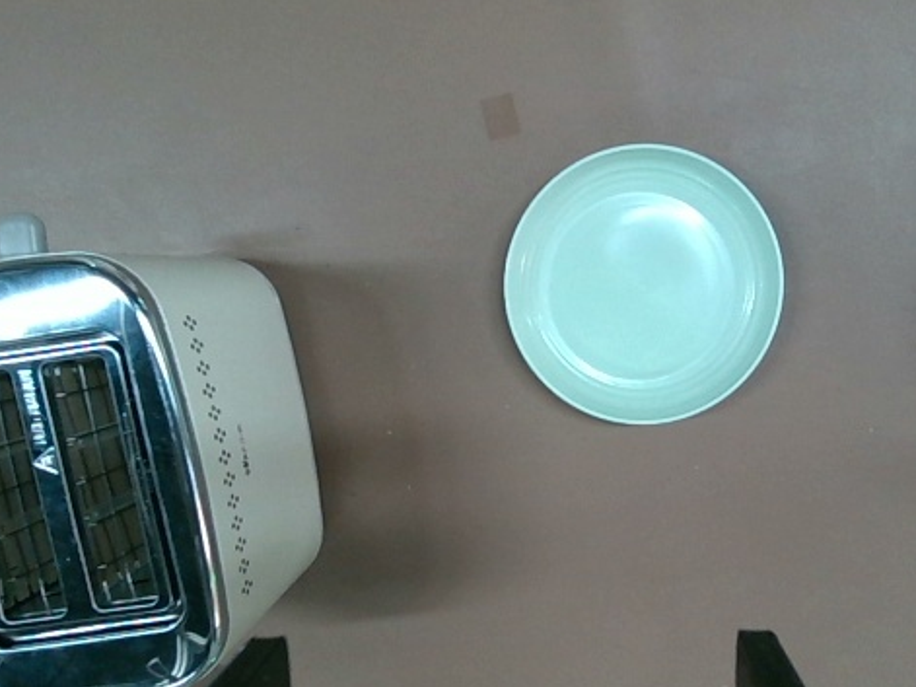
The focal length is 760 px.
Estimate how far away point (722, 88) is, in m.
0.54
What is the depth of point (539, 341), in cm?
55.1
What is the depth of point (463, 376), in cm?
57.1
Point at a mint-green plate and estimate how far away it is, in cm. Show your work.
Pixel: (644, 283)
Opposite edges: (643, 144), (643, 425)
Apparent size = 425 − 144 = 281 px
Actual size ≈ 20.1 cm
Depth = focal length × actual size ÷ apparent size = 760 × 20.1 ÷ 281 = 54.4 cm
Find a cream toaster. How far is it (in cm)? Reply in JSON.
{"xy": [111, 471], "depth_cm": 42.0}
